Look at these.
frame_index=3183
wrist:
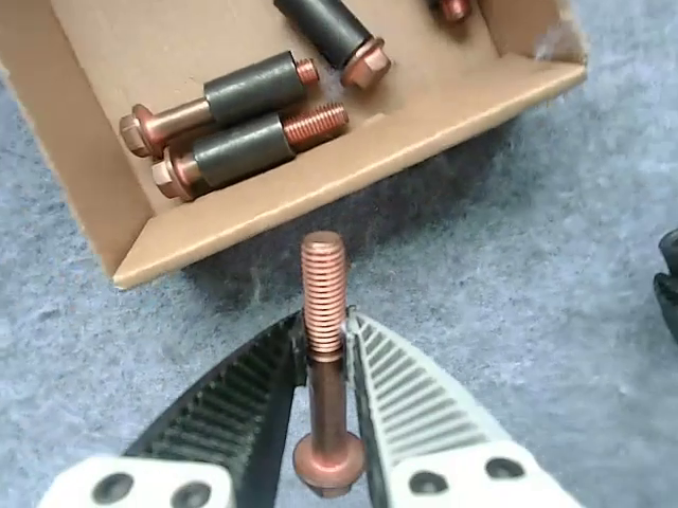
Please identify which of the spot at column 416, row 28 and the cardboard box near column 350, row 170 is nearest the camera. The cardboard box near column 350, row 170.
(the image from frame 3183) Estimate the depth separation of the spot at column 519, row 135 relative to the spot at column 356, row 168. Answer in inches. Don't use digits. Two inches.
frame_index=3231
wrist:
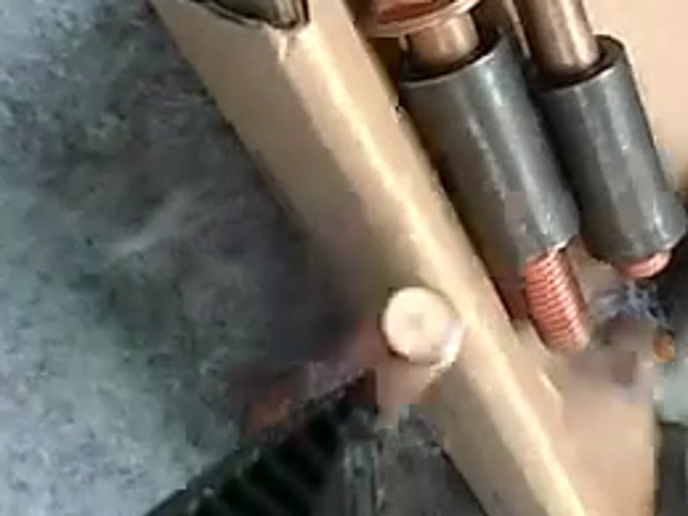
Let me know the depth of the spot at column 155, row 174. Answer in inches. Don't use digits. Seven inches.
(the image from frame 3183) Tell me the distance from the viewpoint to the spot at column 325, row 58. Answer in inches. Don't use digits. Seven inches.
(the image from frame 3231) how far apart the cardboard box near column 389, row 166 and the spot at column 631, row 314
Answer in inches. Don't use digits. Three inches.
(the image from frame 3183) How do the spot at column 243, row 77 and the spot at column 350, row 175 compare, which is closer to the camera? The spot at column 350, row 175.
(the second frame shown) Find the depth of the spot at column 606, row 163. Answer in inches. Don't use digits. Seven inches.
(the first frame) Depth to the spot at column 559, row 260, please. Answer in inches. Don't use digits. Seven inches.
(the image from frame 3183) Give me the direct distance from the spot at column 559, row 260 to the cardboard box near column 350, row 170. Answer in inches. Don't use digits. Four inches.
